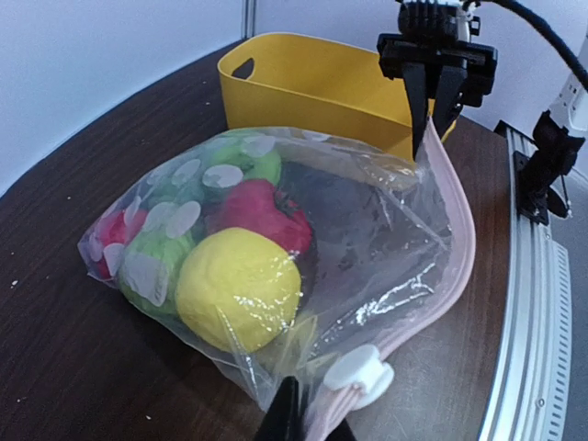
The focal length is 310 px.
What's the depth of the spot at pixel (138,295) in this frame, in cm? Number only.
20.4
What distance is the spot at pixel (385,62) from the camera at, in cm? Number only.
22.1
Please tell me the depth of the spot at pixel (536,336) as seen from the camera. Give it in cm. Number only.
29.4
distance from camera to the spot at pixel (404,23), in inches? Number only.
5.6
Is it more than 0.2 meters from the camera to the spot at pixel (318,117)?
yes
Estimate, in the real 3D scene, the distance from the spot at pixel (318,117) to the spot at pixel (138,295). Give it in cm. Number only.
25.0
